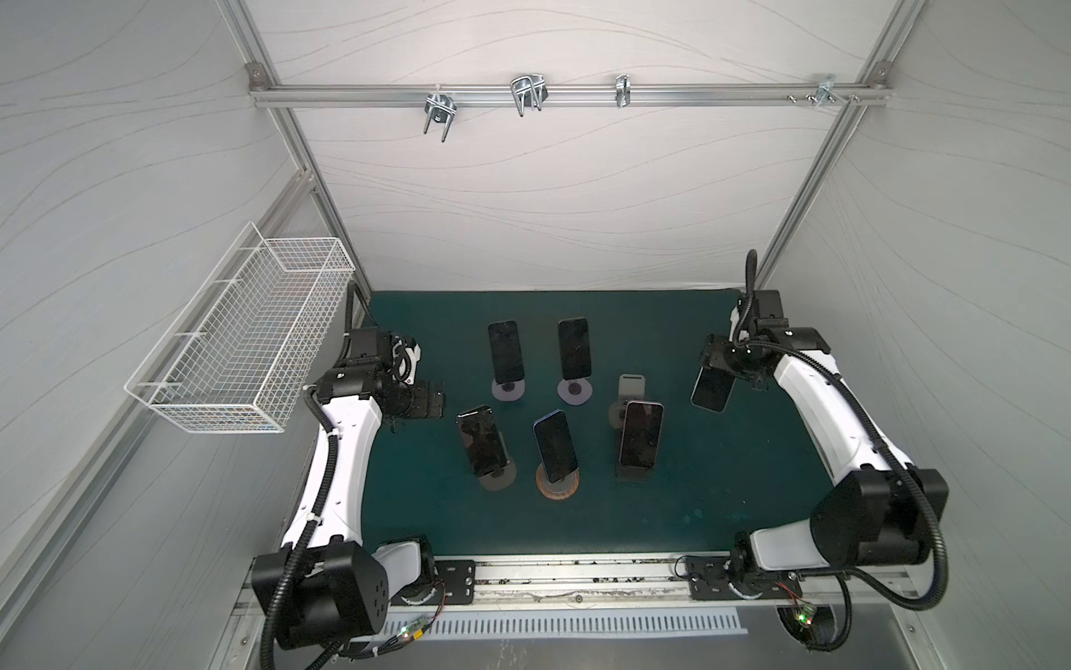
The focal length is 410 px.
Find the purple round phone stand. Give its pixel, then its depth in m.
(574, 392), 1.023 m
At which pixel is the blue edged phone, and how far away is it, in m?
(553, 436), 0.791 m
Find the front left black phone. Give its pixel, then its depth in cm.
(491, 451), 85.0 cm
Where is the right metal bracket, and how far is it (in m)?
(826, 90), 0.787 m
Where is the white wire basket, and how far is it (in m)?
(246, 350), 0.704 m
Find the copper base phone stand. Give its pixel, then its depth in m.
(564, 487), 0.863 m
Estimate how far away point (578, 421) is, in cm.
98.7
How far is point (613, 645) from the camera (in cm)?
69.6
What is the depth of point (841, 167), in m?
0.93
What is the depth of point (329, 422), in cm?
49.1
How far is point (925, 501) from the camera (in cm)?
39.4
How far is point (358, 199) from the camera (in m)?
1.02
